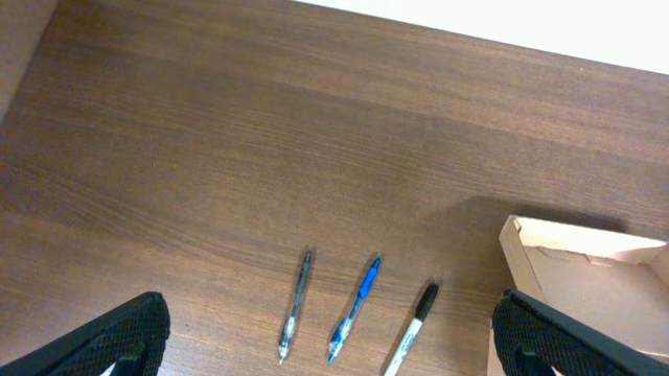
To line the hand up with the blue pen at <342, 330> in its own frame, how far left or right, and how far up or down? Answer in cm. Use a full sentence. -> To line the gripper up with the blue pen at <342, 330> in its own frame, it should move 0.9 cm right and 28.0 cm down.
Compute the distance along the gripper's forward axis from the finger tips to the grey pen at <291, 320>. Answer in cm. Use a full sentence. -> For the fingertips to be even with the grey pen at <291, 320>, the arm must advance 24.6 cm.
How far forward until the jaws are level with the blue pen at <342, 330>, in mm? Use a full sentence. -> The along-axis distance from the fingertips to the blue pen at <342, 330> works out to 237 mm.
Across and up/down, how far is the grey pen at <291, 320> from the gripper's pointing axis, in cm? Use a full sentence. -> Aligning the claw with the grey pen at <291, 320> in gripper coordinates takes 5.7 cm left and 27.2 cm down.
